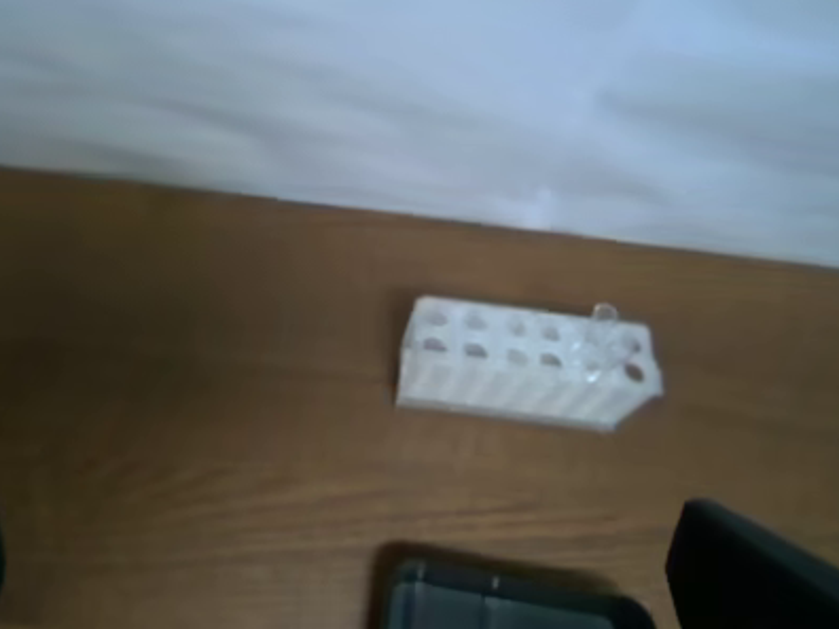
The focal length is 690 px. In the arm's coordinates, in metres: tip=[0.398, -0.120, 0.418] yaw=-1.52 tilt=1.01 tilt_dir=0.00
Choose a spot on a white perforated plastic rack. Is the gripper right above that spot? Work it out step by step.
White perforated plastic rack: pixel (498, 361)
Going straight down, the gripper lands: below the image
Offset right in the image ≈ 0.143 m
Offset up in the image ≈ 0.197 m
Image right, in the arm's axes = (cos(yaw), sin(yaw)) = (cos(-1.52), sin(-1.52)) = (0.051, -0.999)
Image up, in the arm's axes = (-sin(yaw), cos(yaw)) = (0.999, 0.051)
Move = offset right * image right + offset up * image up = 0.143 * (0.051, -0.999) + 0.197 * (0.999, 0.051) = (0.204, -0.133) m
New position = tip + move = (0.398, -0.120) + (0.204, -0.133) = (0.602, -0.253) m
Length of the move = sqrt(0.204^2 + (-0.133)^2) = 0.244 m
Lined up (within 0.02 m)? 0.244 >= 0.02, so no
